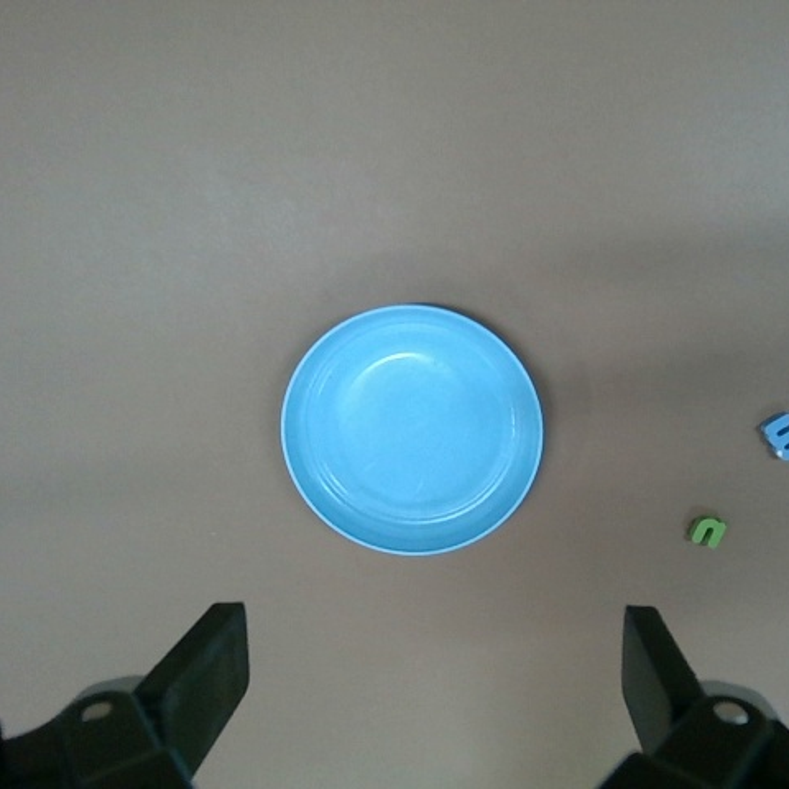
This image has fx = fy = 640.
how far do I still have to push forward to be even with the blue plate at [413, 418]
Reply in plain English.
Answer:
Along where the gripper points, the separation between its tips and the blue plate at [413, 418] is 34.2 centimeters.
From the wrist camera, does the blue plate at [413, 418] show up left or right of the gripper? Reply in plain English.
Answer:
Relative to my fingers, the blue plate at [413, 418] is on my left.
